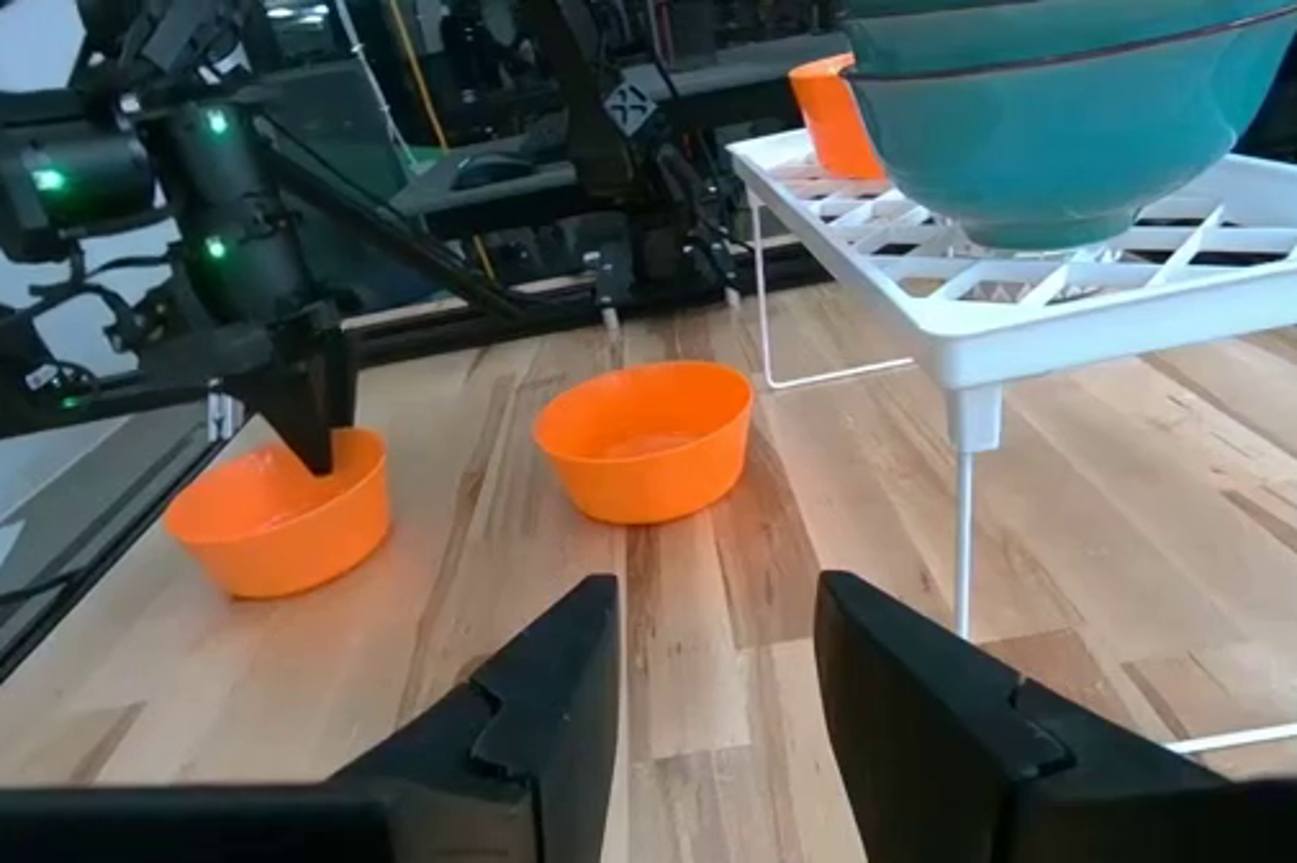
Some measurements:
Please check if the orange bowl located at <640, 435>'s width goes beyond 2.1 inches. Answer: yes
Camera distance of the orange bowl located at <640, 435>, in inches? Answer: approximately 19.9 inches
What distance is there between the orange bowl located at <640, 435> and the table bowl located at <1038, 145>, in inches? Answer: approximately 12.7 inches
